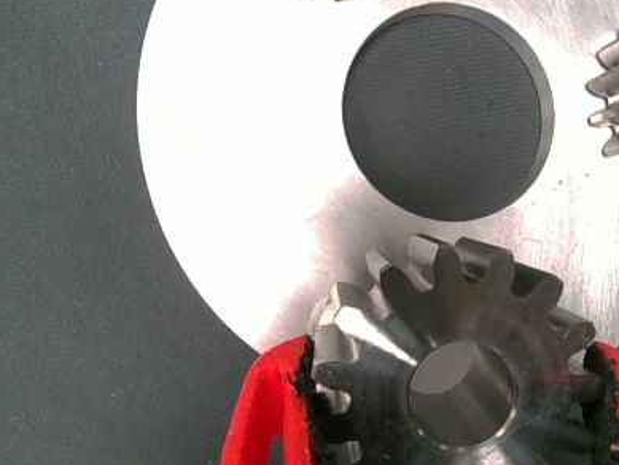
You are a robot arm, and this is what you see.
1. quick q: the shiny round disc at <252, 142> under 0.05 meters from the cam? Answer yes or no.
no
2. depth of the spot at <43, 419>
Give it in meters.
approximately 0.132 meters
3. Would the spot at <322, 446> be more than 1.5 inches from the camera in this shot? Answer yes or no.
yes
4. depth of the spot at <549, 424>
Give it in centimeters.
approximately 8.3 centimeters
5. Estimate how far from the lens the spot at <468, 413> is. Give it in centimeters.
approximately 8.3 centimeters
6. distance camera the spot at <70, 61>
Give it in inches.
approximately 5.2 inches
